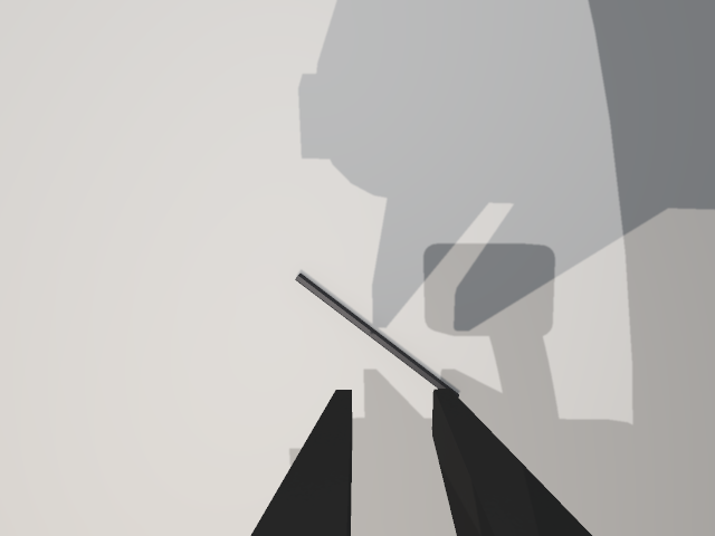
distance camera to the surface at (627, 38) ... 5.6 in
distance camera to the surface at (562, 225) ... 6.2 in
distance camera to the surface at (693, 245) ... 6.2 in
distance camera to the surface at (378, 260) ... 6.5 in
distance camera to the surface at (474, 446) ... 4.0 in
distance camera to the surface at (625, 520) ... 7.4 in
